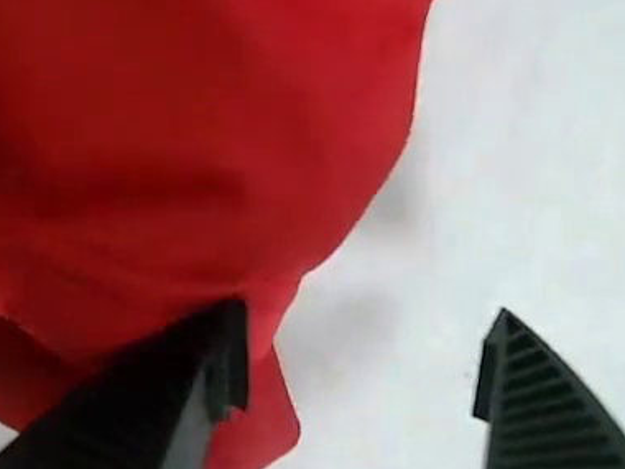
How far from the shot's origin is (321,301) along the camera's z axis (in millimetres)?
151

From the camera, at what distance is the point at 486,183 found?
0.139 meters

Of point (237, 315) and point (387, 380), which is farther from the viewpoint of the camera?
point (387, 380)

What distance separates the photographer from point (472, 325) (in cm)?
15.4

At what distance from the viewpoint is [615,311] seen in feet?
0.500

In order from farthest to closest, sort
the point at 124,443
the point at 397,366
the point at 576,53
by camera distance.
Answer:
1. the point at 397,366
2. the point at 576,53
3. the point at 124,443

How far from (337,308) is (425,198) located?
2.9cm

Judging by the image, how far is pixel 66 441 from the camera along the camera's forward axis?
0.095 m

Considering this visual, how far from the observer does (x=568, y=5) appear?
0.125 meters

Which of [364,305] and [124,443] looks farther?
[364,305]

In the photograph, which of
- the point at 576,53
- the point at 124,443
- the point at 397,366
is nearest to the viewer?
the point at 124,443

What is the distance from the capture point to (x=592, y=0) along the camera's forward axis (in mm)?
124

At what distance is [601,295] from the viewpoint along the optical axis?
15.0cm

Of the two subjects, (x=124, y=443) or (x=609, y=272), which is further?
(x=609, y=272)

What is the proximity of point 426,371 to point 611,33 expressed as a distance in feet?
0.243

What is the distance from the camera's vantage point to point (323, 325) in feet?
0.503

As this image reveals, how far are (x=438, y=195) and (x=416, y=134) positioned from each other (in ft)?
0.042

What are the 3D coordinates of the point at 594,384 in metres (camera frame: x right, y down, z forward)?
(0.058, 0.031, 0.161)

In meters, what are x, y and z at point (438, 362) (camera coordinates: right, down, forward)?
(0.026, 0.026, 0.158)

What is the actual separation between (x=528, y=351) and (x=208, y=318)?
5.1 centimetres

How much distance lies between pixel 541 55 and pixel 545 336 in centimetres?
5.8

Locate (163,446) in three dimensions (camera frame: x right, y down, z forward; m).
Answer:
(-0.019, 0.027, 0.095)
